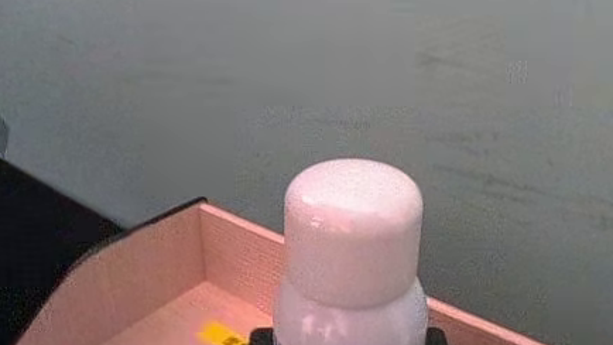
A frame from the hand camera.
Query: Planning a pinch grasp on the rounded cap at (350, 209): how wide is it? Round it.
Result: 3 cm
